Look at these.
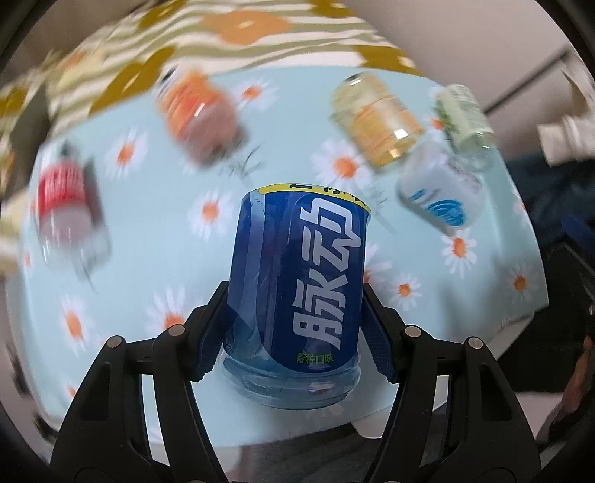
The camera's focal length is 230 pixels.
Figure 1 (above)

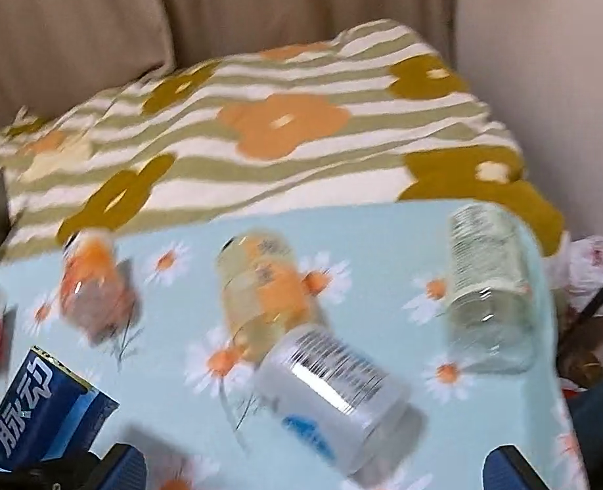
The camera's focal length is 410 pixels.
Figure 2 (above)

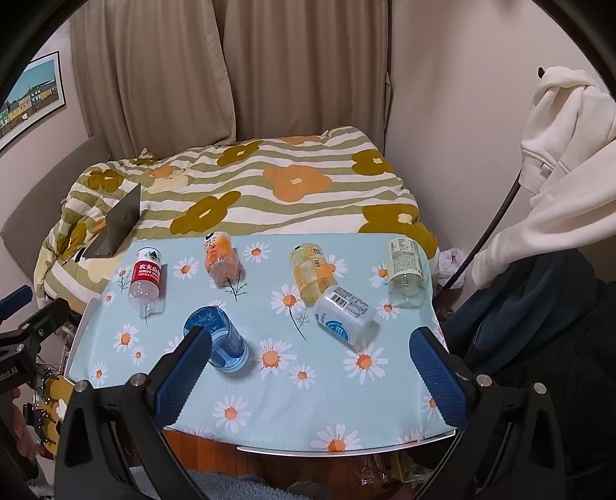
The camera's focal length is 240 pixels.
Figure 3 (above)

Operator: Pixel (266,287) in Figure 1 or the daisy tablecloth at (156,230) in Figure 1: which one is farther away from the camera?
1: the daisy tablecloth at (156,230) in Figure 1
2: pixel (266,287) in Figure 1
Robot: 1: the daisy tablecloth at (156,230) in Figure 1
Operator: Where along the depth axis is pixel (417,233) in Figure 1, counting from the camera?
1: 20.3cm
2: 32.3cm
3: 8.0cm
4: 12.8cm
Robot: 1: 20.3cm
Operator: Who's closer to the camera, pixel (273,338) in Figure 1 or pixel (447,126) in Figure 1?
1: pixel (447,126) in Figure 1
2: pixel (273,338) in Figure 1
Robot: 2: pixel (273,338) in Figure 1
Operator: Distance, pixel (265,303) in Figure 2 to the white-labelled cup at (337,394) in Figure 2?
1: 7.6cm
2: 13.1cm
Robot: 1: 7.6cm
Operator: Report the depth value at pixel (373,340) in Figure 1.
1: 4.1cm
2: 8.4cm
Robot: 2: 8.4cm
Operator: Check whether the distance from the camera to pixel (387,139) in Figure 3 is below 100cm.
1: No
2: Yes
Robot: 1: No
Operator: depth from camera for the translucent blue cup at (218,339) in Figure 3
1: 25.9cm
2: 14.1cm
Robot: 1: 25.9cm
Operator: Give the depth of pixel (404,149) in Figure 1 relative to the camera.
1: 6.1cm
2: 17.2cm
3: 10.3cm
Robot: 2: 17.2cm
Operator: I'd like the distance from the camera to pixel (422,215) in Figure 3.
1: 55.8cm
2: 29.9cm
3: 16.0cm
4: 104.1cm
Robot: 4: 104.1cm
